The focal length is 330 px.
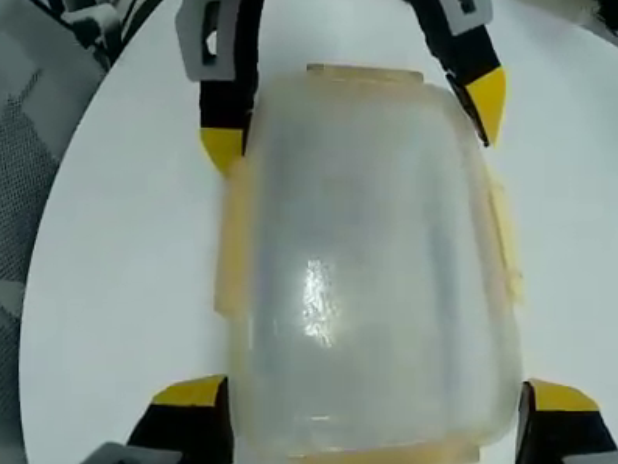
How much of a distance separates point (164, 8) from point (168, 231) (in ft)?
1.03

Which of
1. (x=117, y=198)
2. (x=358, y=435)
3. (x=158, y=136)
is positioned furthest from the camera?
(x=158, y=136)

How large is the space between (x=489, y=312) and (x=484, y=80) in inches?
4.51

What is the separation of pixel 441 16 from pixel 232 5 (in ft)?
0.27

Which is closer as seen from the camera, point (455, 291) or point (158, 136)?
point (455, 291)

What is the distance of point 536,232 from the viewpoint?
0.20 m

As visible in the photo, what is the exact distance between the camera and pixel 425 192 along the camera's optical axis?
0.538ft

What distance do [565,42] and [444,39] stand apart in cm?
43.4

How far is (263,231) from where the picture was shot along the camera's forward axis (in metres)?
0.17

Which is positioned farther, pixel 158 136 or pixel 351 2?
pixel 351 2

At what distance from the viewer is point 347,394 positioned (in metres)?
0.14

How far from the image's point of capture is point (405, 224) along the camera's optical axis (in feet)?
0.53

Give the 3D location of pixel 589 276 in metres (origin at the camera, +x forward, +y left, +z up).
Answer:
(0.183, -0.212, -0.037)

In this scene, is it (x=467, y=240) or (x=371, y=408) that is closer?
(x=371, y=408)

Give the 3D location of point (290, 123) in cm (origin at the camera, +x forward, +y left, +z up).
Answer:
(17.6, 1.2, 6.0)

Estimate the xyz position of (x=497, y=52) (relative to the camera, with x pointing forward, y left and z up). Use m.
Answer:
(0.283, -0.202, 0.205)

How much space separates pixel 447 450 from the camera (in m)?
0.12

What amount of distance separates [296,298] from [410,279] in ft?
0.19

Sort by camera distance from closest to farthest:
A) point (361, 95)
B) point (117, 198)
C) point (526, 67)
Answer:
point (361, 95) → point (117, 198) → point (526, 67)

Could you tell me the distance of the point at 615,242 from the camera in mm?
193

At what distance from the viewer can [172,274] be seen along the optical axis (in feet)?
0.62

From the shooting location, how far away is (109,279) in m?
0.19

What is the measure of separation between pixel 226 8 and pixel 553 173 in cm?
27.0
